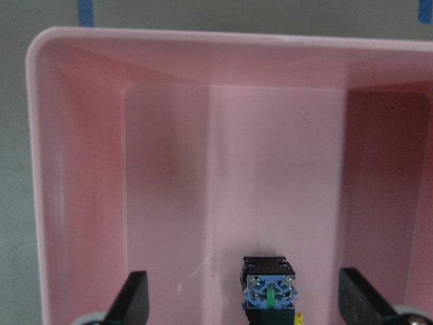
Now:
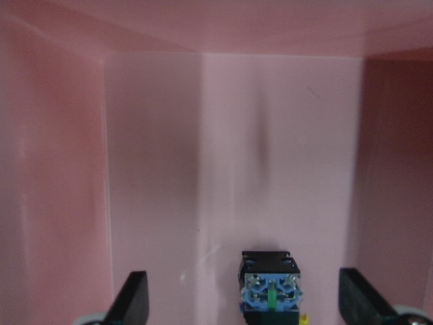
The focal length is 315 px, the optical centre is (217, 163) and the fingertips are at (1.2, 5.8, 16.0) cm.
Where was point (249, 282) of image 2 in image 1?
[251, 283]
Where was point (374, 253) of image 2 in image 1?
[360, 257]
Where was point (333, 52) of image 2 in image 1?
[321, 85]
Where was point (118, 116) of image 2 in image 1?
[136, 137]
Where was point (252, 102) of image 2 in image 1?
[251, 126]
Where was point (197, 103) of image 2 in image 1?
[205, 127]
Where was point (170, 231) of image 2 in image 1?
[180, 239]
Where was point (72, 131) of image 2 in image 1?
[99, 149]
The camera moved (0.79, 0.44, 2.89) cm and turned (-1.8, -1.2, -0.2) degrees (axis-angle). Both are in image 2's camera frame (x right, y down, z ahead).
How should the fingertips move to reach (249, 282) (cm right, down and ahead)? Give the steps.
In image 1: (251, 283)
Lens distortion: small
With the camera's turn undone = (251, 283) rotated by (1.8, 1.2, 0.2) degrees = (257, 272)
Disparity in y = 272 - 282 = -10 px
Pixels from centre = 272 - 163 = 109 px
Depth = (focal length * move down - pixels from centre * move ahead) / disparity = (315 * 0.44 - 109 * 2.89) / (-10) = (138.6 - 315.01) / (-10) = -176.41 / (-10) = 17.6 cm
Right of the camera = (x - centre x) * depth / focal length = (249 - 217) * 17.6 / 315 = 1.8 cm
Down from the camera = (y - centre y) * depth / focal length = (282 - 163) * 17.6 / 315 = 6.6 cm
From the fingertips = (right, down, depth) - fingertips = (1.8, 6.6, 17.6) - (1.2, 5.8, 16.0) = (0.6, 0.8, 1.6) cm
Between the fingers? maybe
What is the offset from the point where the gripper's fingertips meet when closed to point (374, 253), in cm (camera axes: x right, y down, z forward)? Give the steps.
In image 1: (360, 257)
Lens distortion: small
With the camera's turn undone = (360, 257) rotated by (1.8, 1.2, 0.2) degrees = (366, 248)
Disparity in x = 366 - 374 = -8 px, too small to triangulate
Estimated depth: about 20.7 cm
Right of the camera = (x - centre x) * depth / focal length = (374 - 217) * 20.7 / 315 = 10.3 cm
Down from the camera = (y - centre y) * depth / focal length = (253 - 163) * 20.7 / 315 = 5.9 cm
From the fingertips = (right, down, depth) - fingertips = (10.3, 5.9, 20.7) - (1.2, 5.8, 16.0) = (9.1, 0.1, 4.7) cm
Between the fingers? no
